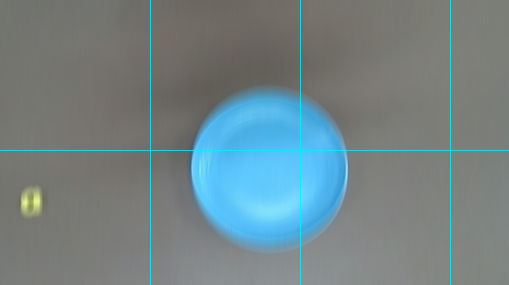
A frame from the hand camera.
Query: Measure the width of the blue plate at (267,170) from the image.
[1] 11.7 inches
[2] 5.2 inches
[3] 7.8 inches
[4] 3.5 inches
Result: 3
